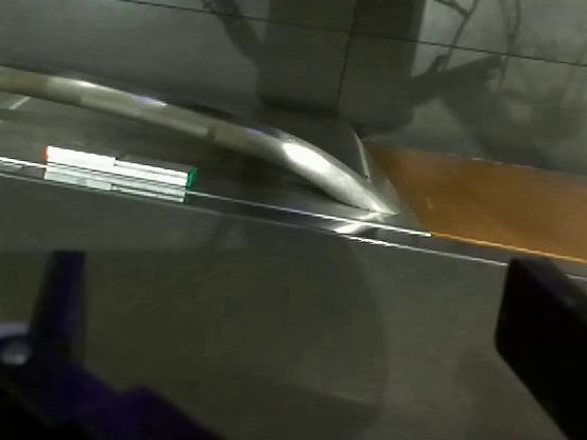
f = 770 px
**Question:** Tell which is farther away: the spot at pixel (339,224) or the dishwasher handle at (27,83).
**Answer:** the dishwasher handle at (27,83)

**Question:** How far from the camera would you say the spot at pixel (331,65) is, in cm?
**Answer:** 132.5 centimeters

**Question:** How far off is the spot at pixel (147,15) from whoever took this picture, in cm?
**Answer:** 130.3 centimeters

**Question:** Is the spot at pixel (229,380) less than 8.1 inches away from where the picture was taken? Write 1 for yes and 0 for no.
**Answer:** 0

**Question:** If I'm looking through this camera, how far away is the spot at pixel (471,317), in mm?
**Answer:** 449 millimeters

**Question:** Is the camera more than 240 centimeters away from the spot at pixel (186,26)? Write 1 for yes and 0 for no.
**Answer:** 0

